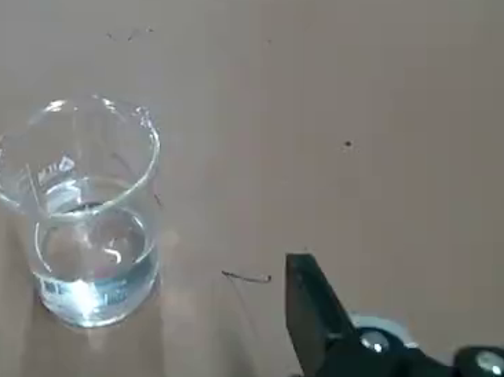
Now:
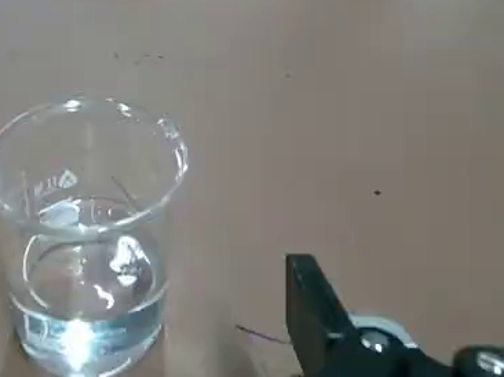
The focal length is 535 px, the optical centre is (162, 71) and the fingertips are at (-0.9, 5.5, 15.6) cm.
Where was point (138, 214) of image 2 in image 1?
[123, 194]
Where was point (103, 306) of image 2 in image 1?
[112, 262]
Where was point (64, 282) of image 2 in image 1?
[72, 249]
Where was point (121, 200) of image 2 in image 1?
[119, 172]
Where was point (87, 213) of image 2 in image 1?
[84, 191]
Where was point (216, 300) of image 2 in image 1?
[208, 250]
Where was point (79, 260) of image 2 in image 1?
[82, 231]
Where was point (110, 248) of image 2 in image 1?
[107, 217]
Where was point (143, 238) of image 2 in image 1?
[133, 208]
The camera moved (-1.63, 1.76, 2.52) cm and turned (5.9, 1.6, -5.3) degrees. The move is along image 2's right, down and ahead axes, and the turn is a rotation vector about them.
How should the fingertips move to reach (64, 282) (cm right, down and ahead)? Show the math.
In image 1: (72, 249)
Lens distortion: small
Without the rotation = (72, 249) rotated by (-5.9, -1.6, 5.3) degrees = (33, 303)
Disparity in x = 33 − 64 = -31 px
Pixels from centre = 33 − 162 = -129 px
Depth = (focal length × move right − pixels from centre × move ahead) ÷ disparity = (535 × (-1.63) − (-129) × 2.52) ÷ (-31) = (-872.05 − (-325.08)) ÷ (-31) = -546.97 ÷ (-31) = 17.6 cm
Right of the camera = (x − centre x) × depth ÷ focal length = (64 − 162) × 17.6 ÷ 535 = -3.2 cm
Down from the camera = (y − centre y) × depth ÷ focal length = (282 − 71) × 17.6 ÷ 535 = 6.9 cm
From the fingertips = (right, down, depth) − fingertips = (-3.2, 6.9, 17.6) − (-0.9, 5.5, 15.6) = (-2.3, 1.4, 2.0) cm
Between the fingers? no
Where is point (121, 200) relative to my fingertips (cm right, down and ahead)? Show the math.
In image 1: (119, 172)
Lens distortion: small
Without the rotation = (119, 172) rotated by (-5.9, -1.6, 5.3) degrees = (91, 225)
Disparity in x = 91 − 121 = -30 px
Pixels from centre = 91 − 162 = -71 px
Depth = (focal length × move right − pixels from centre × move ahead) ÷ disparity = (535 × (-1.63) − (-71) × 2.52) ÷ (-30) = (-872.05 − (-178.92)) ÷ (-30) = -693.13 ÷ (-30) = 23.1 cm
Right of the camera = (x − centre x) × depth ÷ focal length = (121 − 162) × 23.1 ÷ 535 = -1.8 cm
Down from the camera = (y − centre y) × depth ÷ focal length = (200 − 71) × 23.1 ÷ 535 = 5.6 cm
From the fingertips = (right, down, depth) − fingertips = (-1.8, 5.6, 23.1) − (-0.9, 5.5, 15.6) = (-0.9, 0.1, 7.5) cm
Between the fingers? no
